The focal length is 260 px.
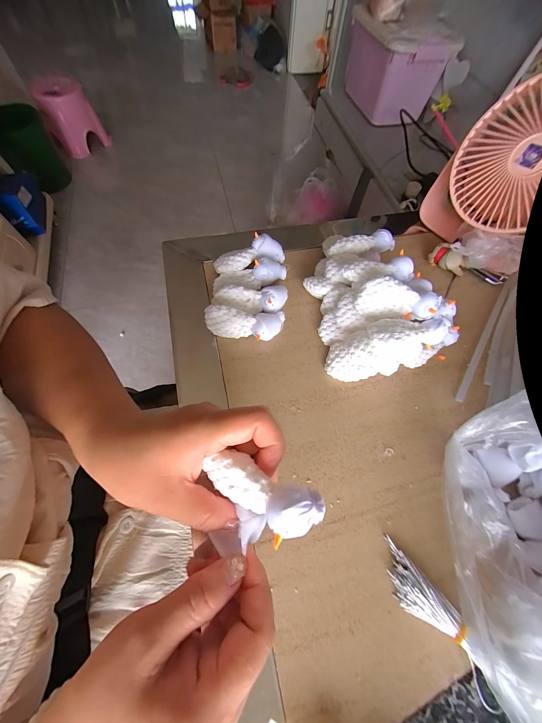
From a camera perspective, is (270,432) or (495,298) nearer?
(270,432)

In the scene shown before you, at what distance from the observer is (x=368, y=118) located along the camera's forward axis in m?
1.071

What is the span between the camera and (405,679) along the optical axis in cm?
19.5

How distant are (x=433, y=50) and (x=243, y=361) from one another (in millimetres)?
1227

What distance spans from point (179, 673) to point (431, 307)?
311mm

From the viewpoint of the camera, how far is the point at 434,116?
3.247 feet

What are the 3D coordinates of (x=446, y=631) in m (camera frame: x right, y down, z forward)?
(0.135, 0.208, 0.201)

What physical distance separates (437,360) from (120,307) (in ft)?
4.176

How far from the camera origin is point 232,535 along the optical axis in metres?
0.174

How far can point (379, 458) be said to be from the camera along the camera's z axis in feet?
0.855

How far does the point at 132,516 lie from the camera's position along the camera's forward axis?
0.822 feet

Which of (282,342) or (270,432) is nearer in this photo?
(270,432)

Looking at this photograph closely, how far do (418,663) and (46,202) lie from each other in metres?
1.982

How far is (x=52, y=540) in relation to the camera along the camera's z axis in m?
0.174

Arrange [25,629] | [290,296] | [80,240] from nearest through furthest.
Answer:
[25,629], [290,296], [80,240]

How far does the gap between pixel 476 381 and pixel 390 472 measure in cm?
15.4

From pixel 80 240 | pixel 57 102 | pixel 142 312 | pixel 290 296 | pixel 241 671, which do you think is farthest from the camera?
pixel 57 102

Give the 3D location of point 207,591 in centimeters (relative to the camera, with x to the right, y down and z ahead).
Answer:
(-3.3, 12.0, 13.7)

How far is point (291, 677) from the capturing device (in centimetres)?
19.2

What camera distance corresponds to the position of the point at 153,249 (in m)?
1.299

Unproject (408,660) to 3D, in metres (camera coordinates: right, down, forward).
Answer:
(0.105, 0.228, 0.199)

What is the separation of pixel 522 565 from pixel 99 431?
34.9cm

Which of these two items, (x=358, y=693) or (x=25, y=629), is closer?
(x=25, y=629)
